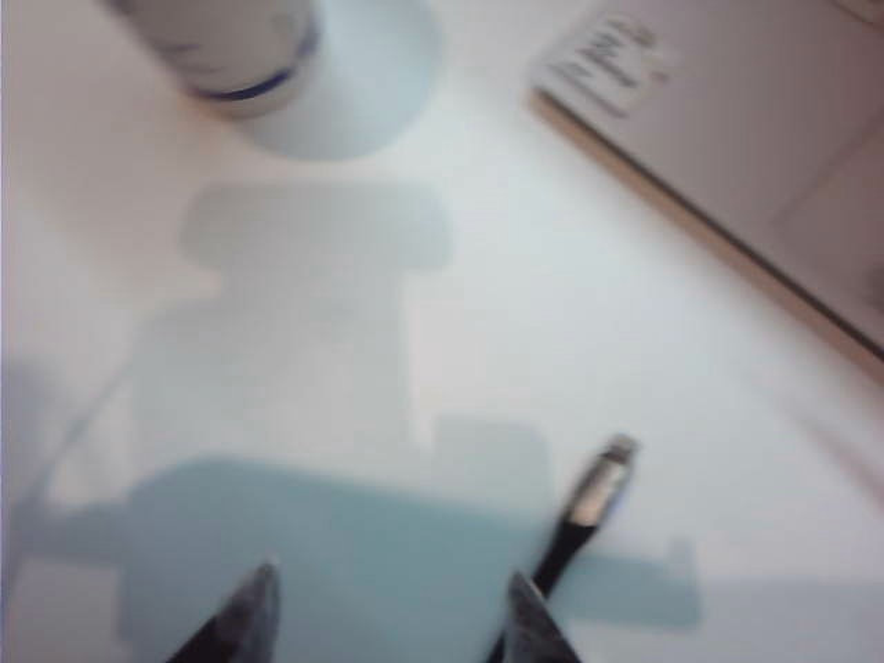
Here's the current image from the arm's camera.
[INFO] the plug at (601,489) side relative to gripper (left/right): right
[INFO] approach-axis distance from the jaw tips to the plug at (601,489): 0.063 m
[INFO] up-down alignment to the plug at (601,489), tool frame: down 0.046 m
